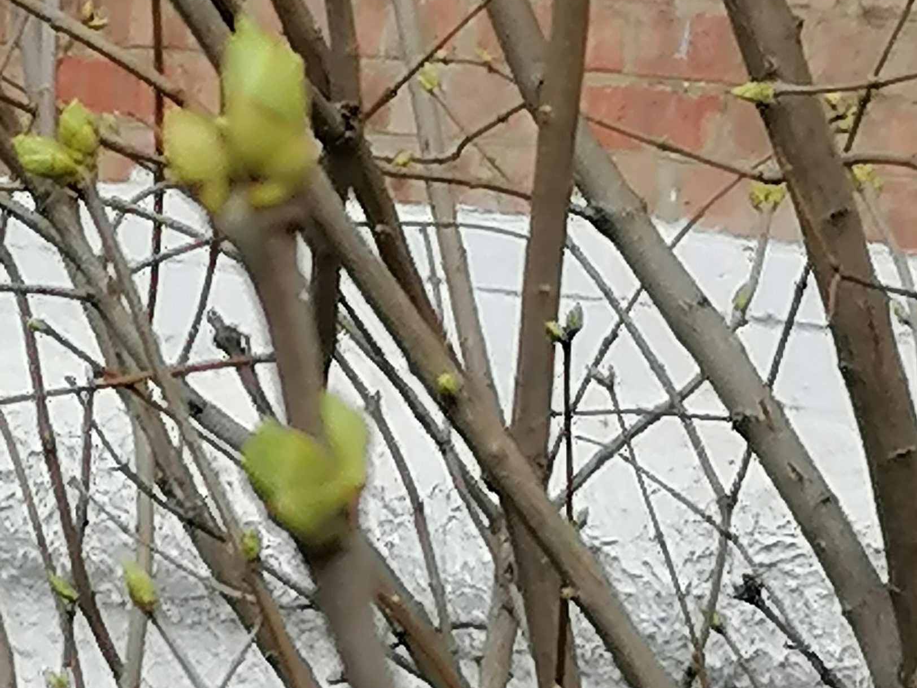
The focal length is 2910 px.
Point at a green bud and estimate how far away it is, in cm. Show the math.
Position in the image: (266, 109)
Edge pixels: (248, 17), (279, 201)
Apparent size = sqrt((279 - 248)^2 + (201 - 17)^2) = 187 px
True size ≈ 2.0 cm
Depth = focal length * true size / apparent size = 2910 * 2.0 / 187 = 31.1 cm
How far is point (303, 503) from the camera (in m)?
0.307
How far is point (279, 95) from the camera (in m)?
0.312
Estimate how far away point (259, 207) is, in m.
0.300
